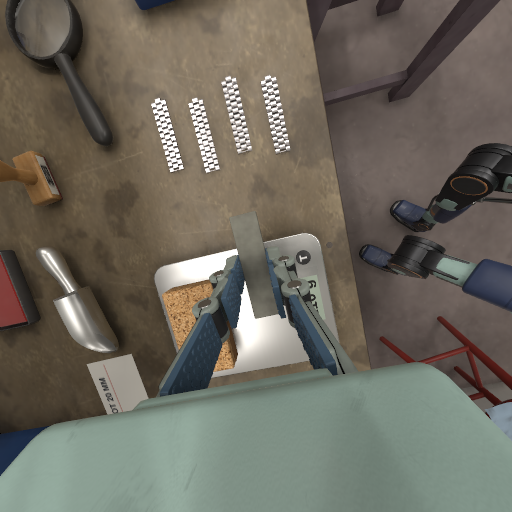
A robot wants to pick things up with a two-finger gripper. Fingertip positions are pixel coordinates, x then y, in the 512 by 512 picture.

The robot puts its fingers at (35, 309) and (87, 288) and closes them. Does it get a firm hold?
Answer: No

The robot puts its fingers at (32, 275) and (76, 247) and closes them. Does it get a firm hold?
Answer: No

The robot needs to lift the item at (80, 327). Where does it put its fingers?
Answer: [[59, 316], [110, 292]]

